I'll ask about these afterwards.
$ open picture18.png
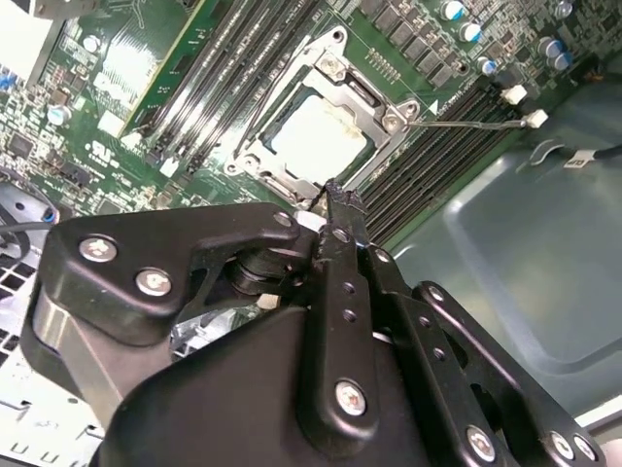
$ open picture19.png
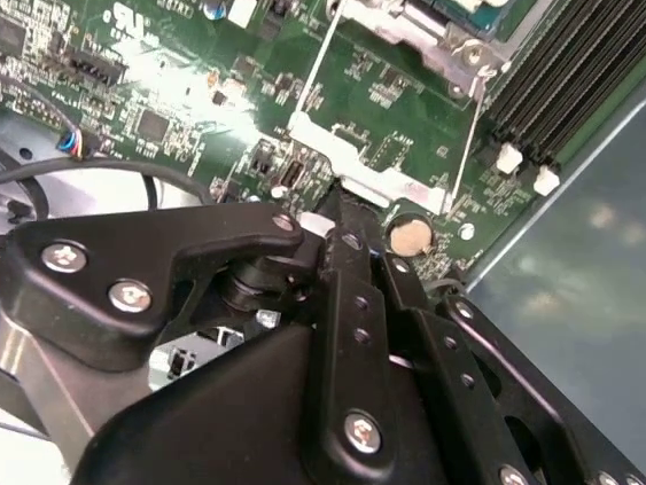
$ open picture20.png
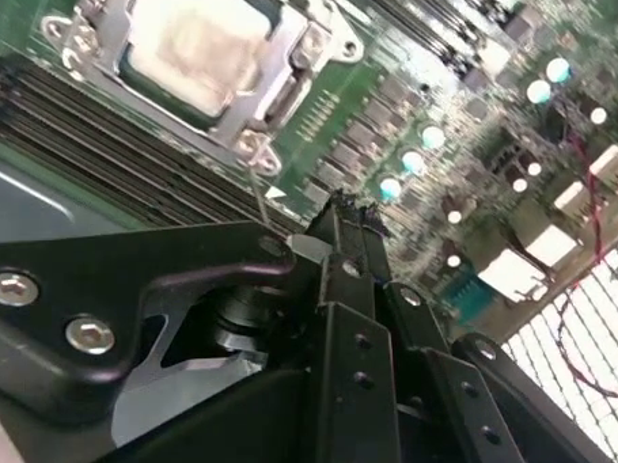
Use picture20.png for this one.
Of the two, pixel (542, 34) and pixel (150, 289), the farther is pixel (542, 34).
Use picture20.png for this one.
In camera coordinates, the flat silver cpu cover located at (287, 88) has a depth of 8 inches.
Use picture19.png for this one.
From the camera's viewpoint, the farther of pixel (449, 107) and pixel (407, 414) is pixel (449, 107).
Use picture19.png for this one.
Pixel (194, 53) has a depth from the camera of 7 inches.
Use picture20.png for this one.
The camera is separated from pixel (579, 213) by 8 inches.
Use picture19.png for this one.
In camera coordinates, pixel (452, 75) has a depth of 7 inches.
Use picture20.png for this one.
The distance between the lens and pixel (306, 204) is 9 inches.
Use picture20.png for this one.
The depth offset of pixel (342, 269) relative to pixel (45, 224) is -4 inches.
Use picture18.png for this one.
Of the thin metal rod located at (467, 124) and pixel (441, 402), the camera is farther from the thin metal rod located at (467, 124).
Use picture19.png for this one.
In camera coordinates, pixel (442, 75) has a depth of 7 inches.
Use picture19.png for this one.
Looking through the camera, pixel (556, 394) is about 4 inches away.
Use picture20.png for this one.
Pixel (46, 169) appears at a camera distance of 9 inches.
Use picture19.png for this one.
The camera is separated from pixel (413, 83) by 7 inches.
